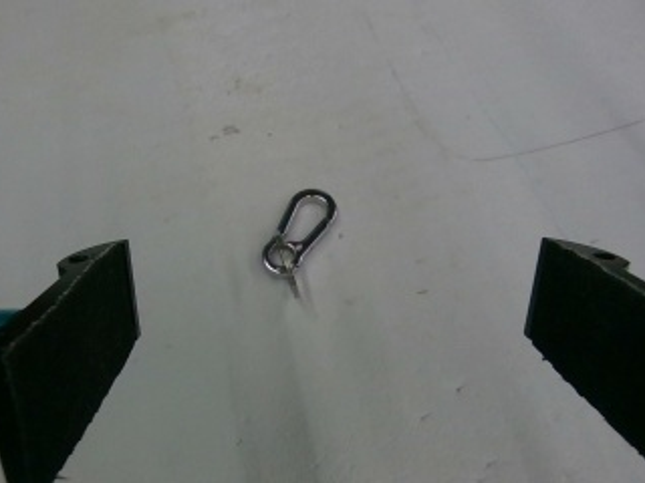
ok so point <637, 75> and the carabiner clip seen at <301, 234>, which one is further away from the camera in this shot point <637, 75>
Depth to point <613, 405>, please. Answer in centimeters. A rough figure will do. 8 centimeters
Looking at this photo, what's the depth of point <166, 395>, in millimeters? 173 millimeters
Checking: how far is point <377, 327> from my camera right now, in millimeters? 191 millimeters
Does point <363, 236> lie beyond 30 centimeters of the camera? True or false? false
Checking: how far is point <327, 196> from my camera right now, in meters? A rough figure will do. 0.21 meters
